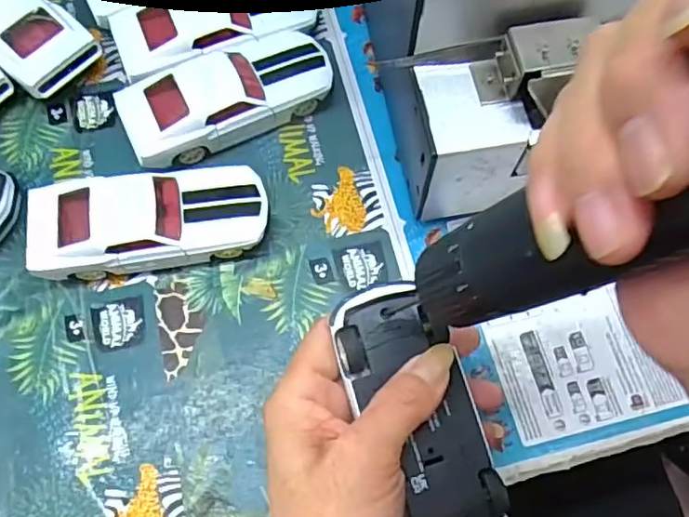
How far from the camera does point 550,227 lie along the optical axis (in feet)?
0.451

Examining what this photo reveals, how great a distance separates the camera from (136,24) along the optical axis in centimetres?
37.1

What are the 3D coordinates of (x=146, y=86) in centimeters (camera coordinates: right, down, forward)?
(-11.8, -10.3, 35.4)

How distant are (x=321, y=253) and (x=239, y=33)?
15.0cm

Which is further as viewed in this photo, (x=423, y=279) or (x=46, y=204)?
(x=46, y=204)

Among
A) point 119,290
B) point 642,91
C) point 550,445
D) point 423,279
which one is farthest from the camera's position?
point 119,290

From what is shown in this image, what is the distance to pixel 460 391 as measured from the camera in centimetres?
26.8

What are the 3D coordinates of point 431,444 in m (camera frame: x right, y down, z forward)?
(0.038, 0.082, 0.260)

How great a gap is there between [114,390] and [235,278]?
0.088m

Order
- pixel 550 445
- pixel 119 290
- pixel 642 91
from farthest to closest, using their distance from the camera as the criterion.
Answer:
pixel 119 290 > pixel 550 445 > pixel 642 91

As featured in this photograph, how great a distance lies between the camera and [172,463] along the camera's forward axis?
0.306 metres

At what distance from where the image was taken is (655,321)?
0.518 ft

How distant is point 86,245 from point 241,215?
84 mm

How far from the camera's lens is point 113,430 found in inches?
12.26

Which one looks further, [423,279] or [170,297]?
[170,297]

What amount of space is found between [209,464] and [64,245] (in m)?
0.139

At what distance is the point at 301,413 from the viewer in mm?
250

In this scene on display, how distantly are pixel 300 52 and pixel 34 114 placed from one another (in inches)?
6.85

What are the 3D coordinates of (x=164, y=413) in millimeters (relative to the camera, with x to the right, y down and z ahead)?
(-96, 82, 314)

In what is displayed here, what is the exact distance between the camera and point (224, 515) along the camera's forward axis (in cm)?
29.8

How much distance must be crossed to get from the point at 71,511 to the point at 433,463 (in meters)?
0.185

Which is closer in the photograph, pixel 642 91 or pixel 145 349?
pixel 642 91

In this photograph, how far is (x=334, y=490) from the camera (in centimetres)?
21.8
